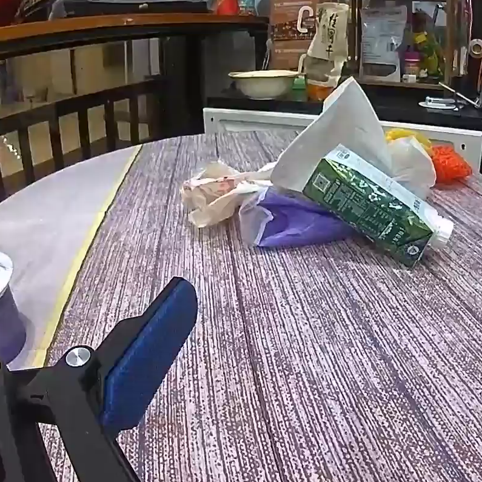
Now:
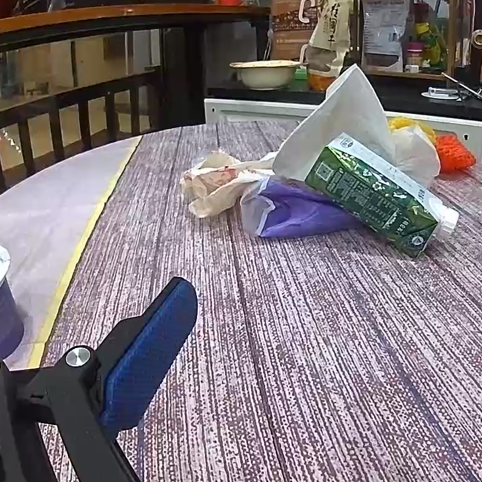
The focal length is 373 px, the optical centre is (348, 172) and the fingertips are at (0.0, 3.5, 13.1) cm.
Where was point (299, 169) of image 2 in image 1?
[296, 180]
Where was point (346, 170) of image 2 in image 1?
[343, 181]
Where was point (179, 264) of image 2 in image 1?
[178, 272]
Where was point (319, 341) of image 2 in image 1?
[316, 349]
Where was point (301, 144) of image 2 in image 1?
[298, 155]
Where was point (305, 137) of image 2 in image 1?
[303, 148]
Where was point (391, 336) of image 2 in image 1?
[386, 343]
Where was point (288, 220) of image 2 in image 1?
[286, 230]
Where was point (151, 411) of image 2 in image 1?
[152, 416]
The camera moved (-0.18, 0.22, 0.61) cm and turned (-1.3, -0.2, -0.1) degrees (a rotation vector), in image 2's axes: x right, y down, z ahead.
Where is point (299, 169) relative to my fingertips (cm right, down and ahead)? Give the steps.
In image 1: (296, 180)
Lens distortion: small
Corrected for the turn = (296, 180) rotated by (1.3, 0.2, 0.1) degrees = (297, 171)
Shift in x = 297 - 299 = -2 px, too small to triangulate
Depth ~ 32.4 cm
Right of the camera = (x - centre x) * depth / focal length = (299 - 348) * 32.4 / 373 = -4.3 cm
Down from the camera = (y - centre y) * depth / focal length = (169 - 172) * 32.4 / 373 = -0.3 cm
Offset = (right, down, depth) - fingertips = (-4.3, -0.3, 32.4) - (0.0, 3.5, 13.1) = (-4.3, -3.8, 19.3) cm
Between the fingers? no
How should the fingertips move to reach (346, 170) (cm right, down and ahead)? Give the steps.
In image 1: (343, 181)
Lens distortion: small
Corrected for the turn = (343, 181) rotated by (1.3, 0.2, 0.1) degrees = (344, 173)
Shift in y = 173 - 170 = 3 px, too small to triangulate
Depth ~ 30.5 cm
Right of the camera = (x - centre x) * depth / focal length = (346 - 348) * 30.5 / 373 = -0.2 cm
Down from the camera = (y - centre y) * depth / focal length = (170 - 172) * 30.5 / 373 = -0.2 cm
Offset = (right, down, depth) - fingertips = (-0.2, -0.2, 30.5) - (0.0, 3.5, 13.1) = (-0.2, -3.7, 17.4) cm
Between the fingers? no
